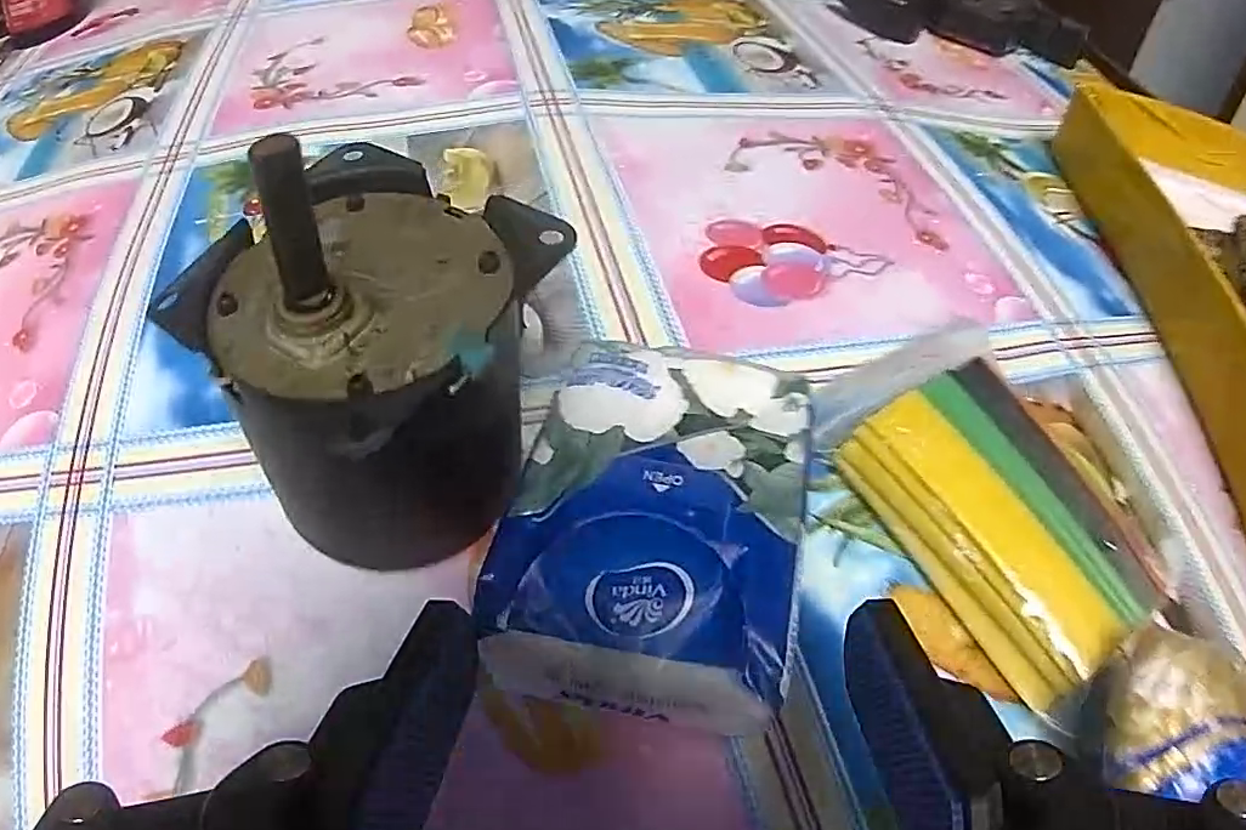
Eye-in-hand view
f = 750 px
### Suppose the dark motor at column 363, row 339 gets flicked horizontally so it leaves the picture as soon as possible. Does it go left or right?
Left.

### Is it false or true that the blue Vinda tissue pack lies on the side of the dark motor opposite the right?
False.

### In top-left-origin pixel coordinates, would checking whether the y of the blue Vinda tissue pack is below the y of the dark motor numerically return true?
No.

